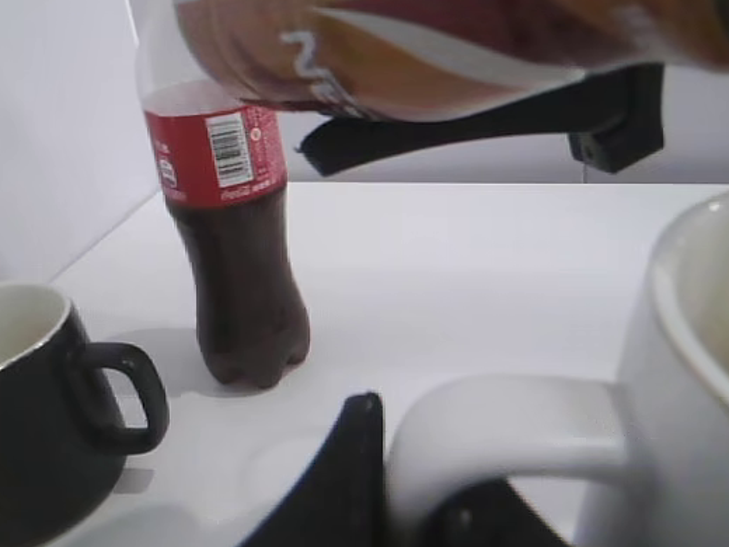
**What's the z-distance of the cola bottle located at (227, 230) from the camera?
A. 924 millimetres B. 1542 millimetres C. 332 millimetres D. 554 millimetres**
C

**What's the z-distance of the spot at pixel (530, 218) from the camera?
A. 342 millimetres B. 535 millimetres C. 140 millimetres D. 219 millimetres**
B

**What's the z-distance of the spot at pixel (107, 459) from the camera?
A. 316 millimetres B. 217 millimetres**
A

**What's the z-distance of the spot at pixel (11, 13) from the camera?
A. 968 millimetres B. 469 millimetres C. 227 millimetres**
B

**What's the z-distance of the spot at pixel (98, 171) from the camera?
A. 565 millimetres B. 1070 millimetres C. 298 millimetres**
A

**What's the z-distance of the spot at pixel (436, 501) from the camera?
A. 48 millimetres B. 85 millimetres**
B

